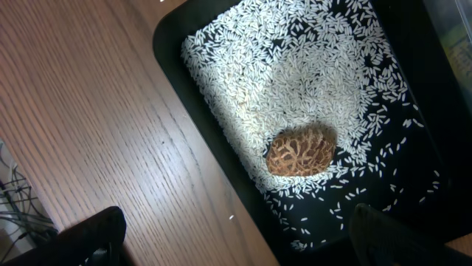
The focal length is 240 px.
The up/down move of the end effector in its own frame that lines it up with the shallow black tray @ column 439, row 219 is 98 mm down.
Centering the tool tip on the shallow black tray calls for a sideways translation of 191 mm right.
